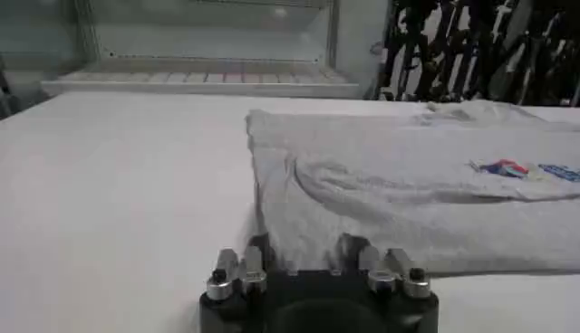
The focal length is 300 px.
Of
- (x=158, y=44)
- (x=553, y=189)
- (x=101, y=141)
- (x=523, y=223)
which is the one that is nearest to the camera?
(x=523, y=223)

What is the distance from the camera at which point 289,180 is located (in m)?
0.307

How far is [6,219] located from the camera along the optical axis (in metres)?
0.234

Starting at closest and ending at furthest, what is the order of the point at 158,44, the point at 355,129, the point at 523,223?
the point at 523,223
the point at 355,129
the point at 158,44

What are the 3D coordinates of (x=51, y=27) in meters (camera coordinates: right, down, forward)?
(-0.727, -0.433, 0.900)

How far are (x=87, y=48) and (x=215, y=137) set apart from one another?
3.342ft

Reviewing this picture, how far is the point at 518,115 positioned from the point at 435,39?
50.9 cm

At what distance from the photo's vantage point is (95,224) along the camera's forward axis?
0.772 ft

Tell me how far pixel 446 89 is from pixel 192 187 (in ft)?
3.792

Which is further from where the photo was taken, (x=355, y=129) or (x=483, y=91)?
(x=483, y=91)

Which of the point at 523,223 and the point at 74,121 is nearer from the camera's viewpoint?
the point at 523,223

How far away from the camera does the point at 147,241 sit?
22.3 cm

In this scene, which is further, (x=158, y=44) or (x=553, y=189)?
(x=158, y=44)

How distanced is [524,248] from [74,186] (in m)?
0.390

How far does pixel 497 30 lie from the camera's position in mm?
1327

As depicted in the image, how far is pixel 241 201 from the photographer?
276mm

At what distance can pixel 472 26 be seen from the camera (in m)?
1.130

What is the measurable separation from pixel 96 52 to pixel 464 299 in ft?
4.404

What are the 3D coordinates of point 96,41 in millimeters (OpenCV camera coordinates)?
(-718, -478, 1095)

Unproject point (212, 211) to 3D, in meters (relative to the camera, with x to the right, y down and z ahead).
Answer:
(-0.068, 0.035, 0.259)

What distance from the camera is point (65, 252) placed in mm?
208

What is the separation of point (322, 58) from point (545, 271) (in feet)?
3.831

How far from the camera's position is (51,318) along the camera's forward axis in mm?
167
